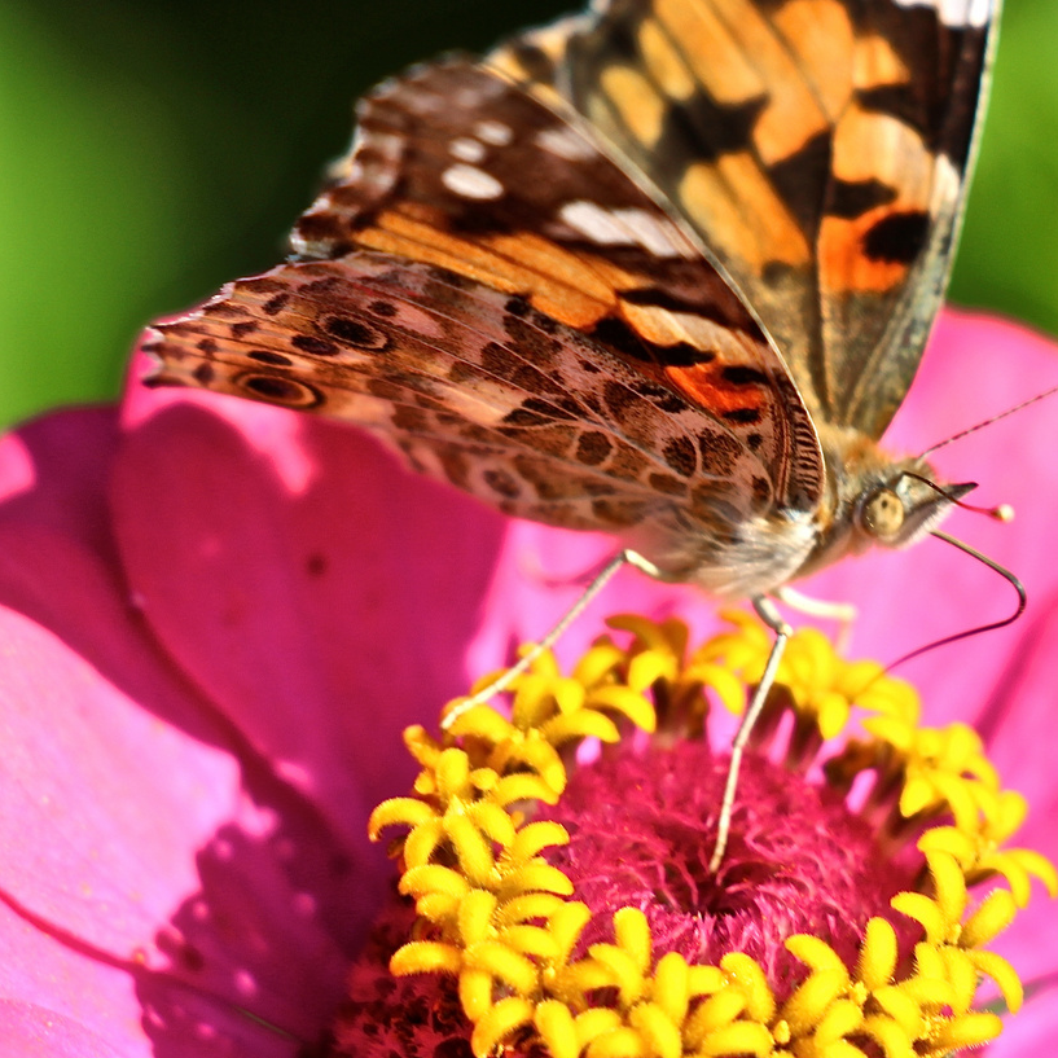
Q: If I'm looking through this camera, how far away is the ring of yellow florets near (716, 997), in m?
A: Estimated at 0.091 m.
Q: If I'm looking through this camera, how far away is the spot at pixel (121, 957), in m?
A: Estimated at 0.096 m.
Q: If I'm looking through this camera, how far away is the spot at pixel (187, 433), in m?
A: Estimated at 0.105 m.
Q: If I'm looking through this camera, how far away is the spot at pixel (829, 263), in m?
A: Estimated at 0.107 m.
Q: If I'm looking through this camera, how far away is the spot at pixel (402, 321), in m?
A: Estimated at 0.094 m.
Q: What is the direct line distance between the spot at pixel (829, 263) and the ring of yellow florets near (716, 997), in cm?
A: Around 3.0 cm, point to point.
